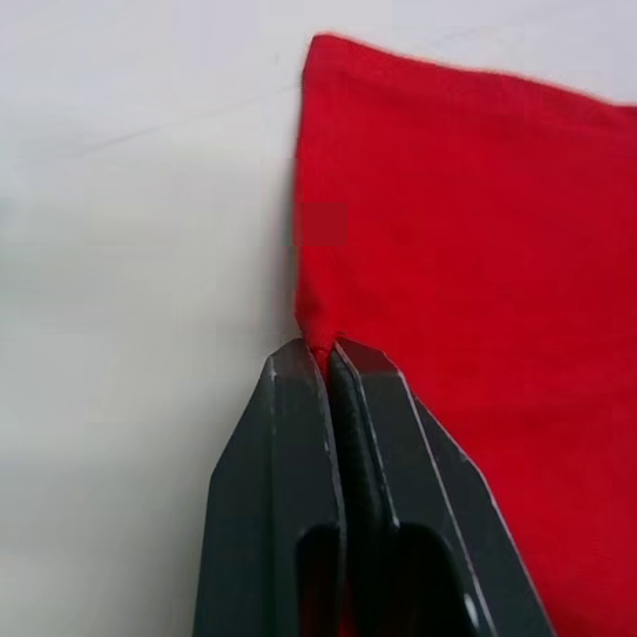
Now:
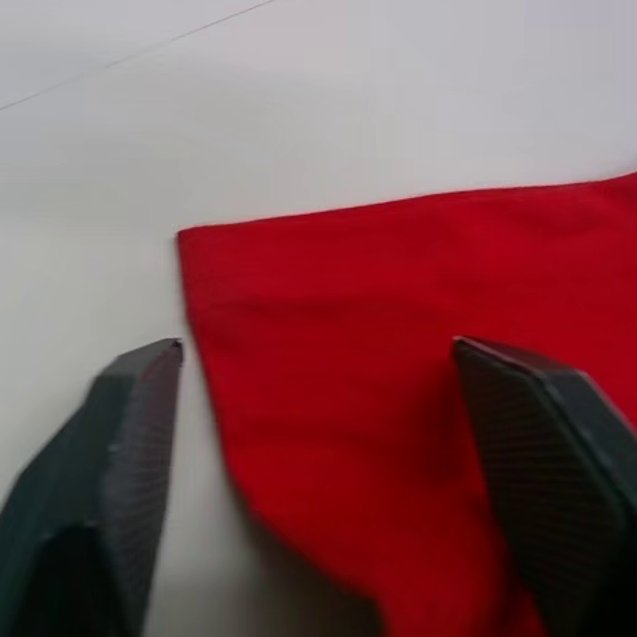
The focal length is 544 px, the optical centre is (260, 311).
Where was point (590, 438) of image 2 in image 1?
on the gripper
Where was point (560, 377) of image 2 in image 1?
on the gripper
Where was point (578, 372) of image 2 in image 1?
on the gripper
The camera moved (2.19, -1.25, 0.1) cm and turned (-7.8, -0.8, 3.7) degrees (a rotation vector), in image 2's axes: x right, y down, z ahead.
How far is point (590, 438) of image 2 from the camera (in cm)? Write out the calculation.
Same point in image 1: it moves with the camera, so can't triangulate
Depth ≈ 6.0 cm
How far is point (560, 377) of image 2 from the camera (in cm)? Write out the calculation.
Same point in image 1: it moves with the camera, so can't triangulate
Depth ≈ 6.9 cm
